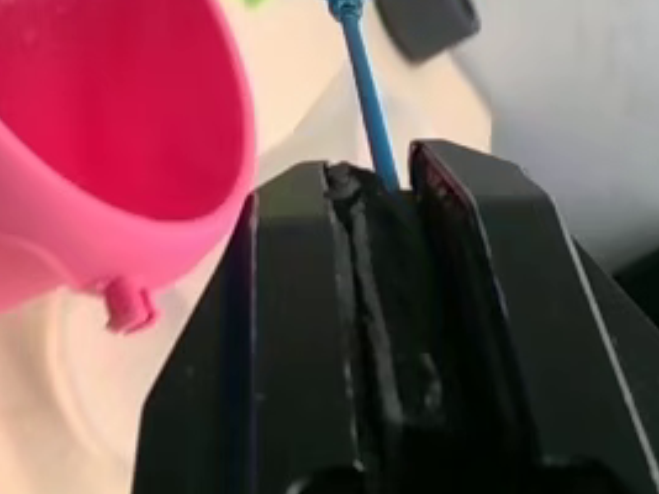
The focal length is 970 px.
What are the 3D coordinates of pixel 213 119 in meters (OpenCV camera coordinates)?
(-0.031, -0.034, 0.254)

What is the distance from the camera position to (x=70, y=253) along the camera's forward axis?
0.632ft

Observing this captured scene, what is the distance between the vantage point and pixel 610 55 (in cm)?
82.0

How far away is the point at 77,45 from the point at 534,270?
216mm

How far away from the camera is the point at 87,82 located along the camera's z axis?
0.263 meters

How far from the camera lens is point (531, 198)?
7.6 cm

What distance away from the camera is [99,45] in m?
0.260

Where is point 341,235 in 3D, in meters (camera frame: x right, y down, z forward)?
(0.001, -0.001, 0.075)

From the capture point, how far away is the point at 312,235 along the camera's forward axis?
7.3cm

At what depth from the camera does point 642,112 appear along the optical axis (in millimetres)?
846

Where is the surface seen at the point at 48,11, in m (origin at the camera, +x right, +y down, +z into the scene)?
(-0.075, -0.063, 0.255)

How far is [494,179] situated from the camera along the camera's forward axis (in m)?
0.080

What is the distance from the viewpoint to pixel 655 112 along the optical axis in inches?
33.22
